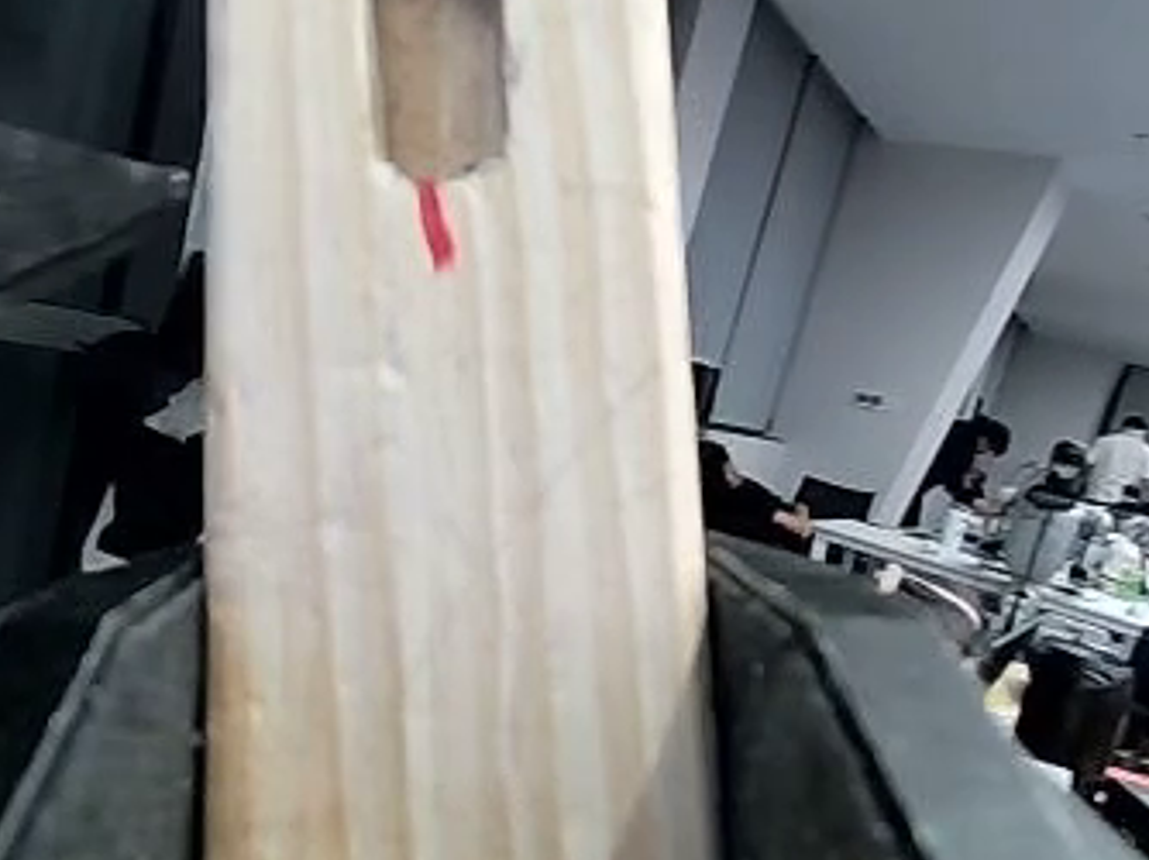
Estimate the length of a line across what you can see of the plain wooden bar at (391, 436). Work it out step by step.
Actual span ≈ 4.0 cm
Edge pixels: (211, 436), (693, 436)
Span in pixels = 693 − 211 = 482 px
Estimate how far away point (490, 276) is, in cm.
8.8
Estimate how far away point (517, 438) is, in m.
0.09
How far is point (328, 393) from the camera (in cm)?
8.6
